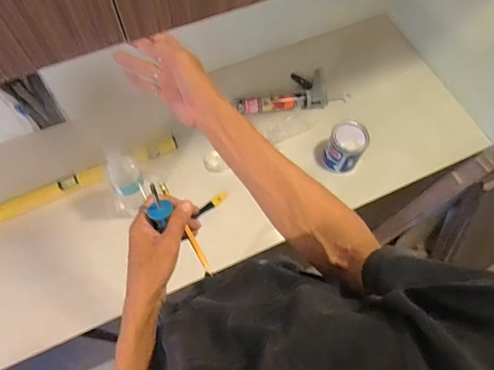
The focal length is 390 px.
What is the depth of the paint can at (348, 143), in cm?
107.0
